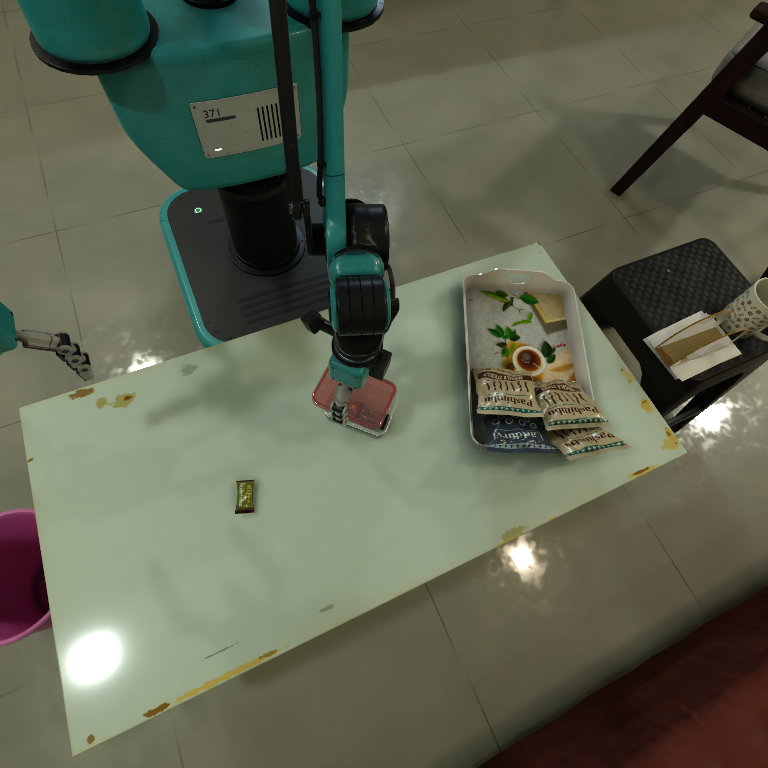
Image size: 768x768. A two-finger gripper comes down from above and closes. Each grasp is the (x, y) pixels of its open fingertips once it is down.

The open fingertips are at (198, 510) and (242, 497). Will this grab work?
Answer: No

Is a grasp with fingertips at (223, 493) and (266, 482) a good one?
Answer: Yes

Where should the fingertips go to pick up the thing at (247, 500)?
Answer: [[227, 496], [263, 489]]

